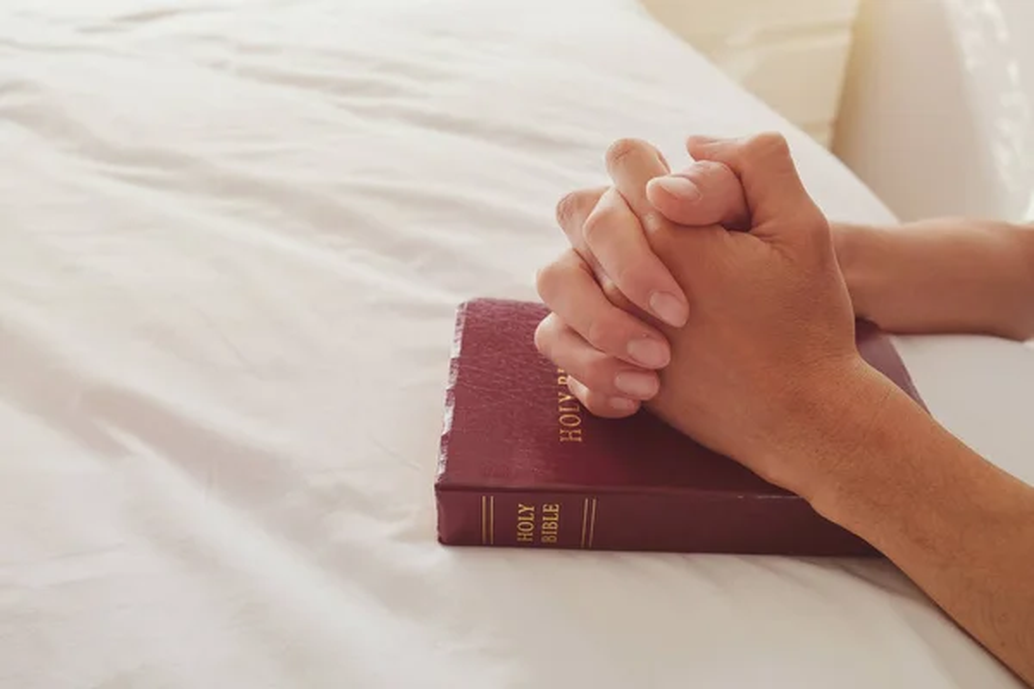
**Tell me the distance between the camera and pixel (280, 229). Answer in meters. Return JSON.**
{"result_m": 0.767}

**Estimate the distance between the camera and the red book at pixel (600, 462). Answer in meters. Return JSON.**
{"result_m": 0.596}

**Let me know whether pixel (685, 460) is farther from the camera than 0.8 meters. Return JSON.**
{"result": false}

**Pixel (14, 405): more than 0.4 meters from the lens or not? Return JSON.**
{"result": true}

**Is pixel (26, 221) in excess of 0.3 meters from the lens? Return JSON.**
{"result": true}

**Please estimate how far pixel (685, 460) lies from the red book at pixel (600, 462). Answer in meters. Return JSON.**
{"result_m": 0.034}

